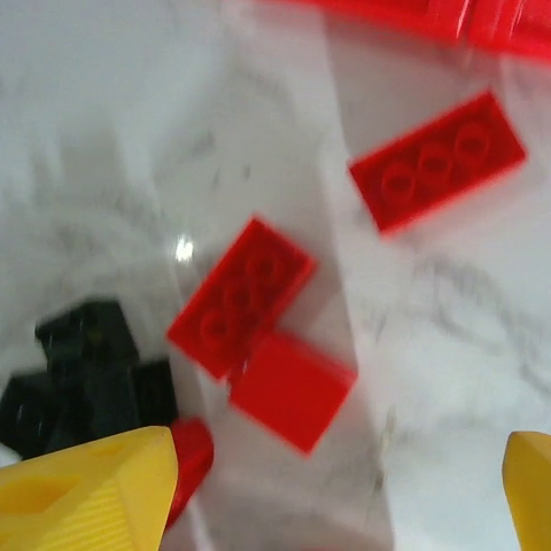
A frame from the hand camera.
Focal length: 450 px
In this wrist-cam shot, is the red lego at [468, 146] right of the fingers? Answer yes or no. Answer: yes
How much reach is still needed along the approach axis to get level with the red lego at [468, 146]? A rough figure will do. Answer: Looks like 111mm.
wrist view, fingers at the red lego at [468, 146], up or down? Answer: Go up.
